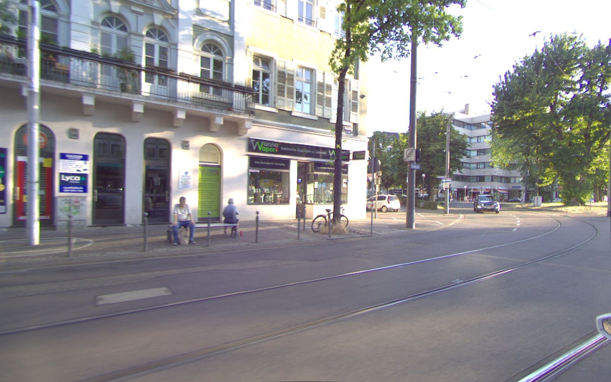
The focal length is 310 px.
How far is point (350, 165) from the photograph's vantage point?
58.1ft

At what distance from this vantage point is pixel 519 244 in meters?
9.36

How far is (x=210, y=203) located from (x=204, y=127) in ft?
10.3

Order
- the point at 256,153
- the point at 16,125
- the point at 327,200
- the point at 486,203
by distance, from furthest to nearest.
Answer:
the point at 486,203 → the point at 327,200 → the point at 256,153 → the point at 16,125

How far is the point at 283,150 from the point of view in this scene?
1522cm

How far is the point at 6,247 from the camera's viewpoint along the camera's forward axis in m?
7.36

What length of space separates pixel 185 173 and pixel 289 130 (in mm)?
5366

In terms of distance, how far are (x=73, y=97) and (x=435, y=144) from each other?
34758 millimetres

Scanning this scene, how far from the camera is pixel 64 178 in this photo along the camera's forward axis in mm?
10620

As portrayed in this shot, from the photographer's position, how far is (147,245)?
26.7 feet

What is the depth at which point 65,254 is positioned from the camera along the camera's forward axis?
7.01m

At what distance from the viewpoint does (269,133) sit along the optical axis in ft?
48.7

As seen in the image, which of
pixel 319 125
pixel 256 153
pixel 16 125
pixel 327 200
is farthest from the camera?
pixel 327 200

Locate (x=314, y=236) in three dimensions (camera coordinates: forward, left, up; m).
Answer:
(10.67, -0.23, -1.42)

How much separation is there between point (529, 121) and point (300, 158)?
125ft

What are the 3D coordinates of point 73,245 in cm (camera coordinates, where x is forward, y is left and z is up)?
(781, 585, -126)

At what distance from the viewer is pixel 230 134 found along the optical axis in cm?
1380

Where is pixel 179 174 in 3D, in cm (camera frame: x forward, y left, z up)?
(1270, 519, 74)

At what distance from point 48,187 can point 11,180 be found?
97cm

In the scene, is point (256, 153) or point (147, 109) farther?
point (256, 153)

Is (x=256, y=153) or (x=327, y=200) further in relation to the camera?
(x=327, y=200)

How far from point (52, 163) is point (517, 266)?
13703mm

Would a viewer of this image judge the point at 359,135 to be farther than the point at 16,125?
Yes
